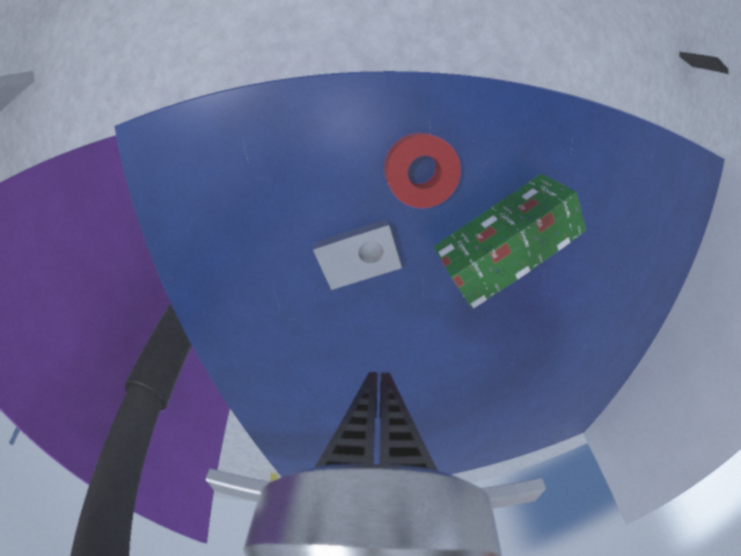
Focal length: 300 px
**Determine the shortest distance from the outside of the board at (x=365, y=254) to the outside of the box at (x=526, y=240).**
3.9 cm.

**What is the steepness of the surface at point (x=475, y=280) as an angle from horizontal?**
0 deg.

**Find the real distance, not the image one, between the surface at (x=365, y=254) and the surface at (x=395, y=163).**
10.1 cm.

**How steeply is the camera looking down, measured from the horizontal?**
56 deg.

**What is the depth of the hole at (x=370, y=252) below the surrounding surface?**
1.1 cm.

